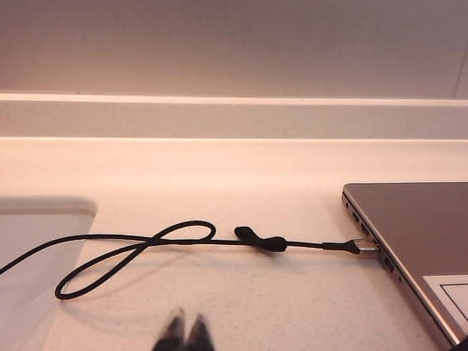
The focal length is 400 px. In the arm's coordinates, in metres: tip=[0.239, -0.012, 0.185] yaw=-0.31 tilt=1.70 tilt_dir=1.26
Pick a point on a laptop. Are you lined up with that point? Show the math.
Laptop: pixel (433, 229)
Where the gripper would land if lowered straight down: below the image
Error right in the image ≈ 0.170 m
Error up in the image ≈ 0.200 m
Image right, in the arm's axes = (cos(yaw), sin(yaw)) = (cos(-0.31), sin(-0.31)) = (0.952, -0.305)
Image up, in the arm's axes = (-sin(yaw), cos(yaw)) = (0.305, 0.952)
Move = error right × image right + error up × image up = 0.170 × (0.952, -0.305) + 0.200 × (0.305, 0.952) = (0.223, 0.139) m
Target = tip + move = (0.239, -0.012) + (0.223, 0.139) = (0.462, 0.127) m
Length of the move = √(0.223² + 0.139²) = 0.263 m
Lined up (within 0.02 m)? 0.263 ≥ 0.02, so no
